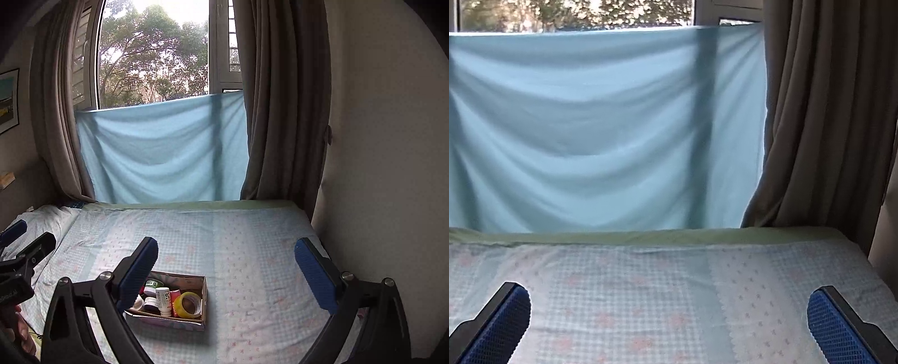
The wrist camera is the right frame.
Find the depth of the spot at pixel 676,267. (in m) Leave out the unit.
0.897

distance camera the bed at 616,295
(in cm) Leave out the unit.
79.7

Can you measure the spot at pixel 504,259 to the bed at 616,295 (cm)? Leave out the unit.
36.4

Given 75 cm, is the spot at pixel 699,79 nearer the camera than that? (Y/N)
N

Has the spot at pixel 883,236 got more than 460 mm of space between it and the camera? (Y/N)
Y

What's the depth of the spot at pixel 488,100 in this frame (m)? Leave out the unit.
1.020

